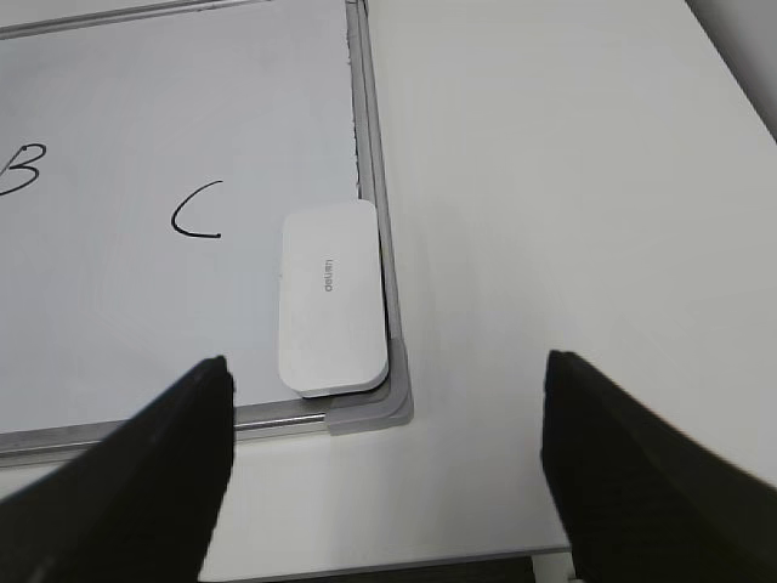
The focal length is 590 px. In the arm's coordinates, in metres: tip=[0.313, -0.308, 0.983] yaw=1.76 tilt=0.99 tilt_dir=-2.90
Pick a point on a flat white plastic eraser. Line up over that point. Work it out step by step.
Flat white plastic eraser: pixel (330, 300)
Where the gripper would land: (413, 546)
Offset right in the image ≈ -0.041 m
Offset up in the image ≈ 0.125 m
Image right, in the arm's axes = (cos(yaw), sin(yaw)) = (cos(1.76), sin(1.76)) = (-0.188, 0.982)
Image up, in the arm's axes = (-sin(yaw), cos(yaw)) = (-0.982, -0.188)
Move = offset right × image right + offset up × image up = -0.041 × (-0.188, 0.982) + 0.125 × (-0.982, -0.188) = (-0.115, -0.064) m
Target = tip + move = (0.313, -0.308) + (-0.115, -0.064) = (0.198, -0.372) m
Distance to move = √((-0.115)² + (-0.064)²) = 0.132 m
Lined up before the move (within 0.02 m)? 0.132 ≥ 0.02, so no
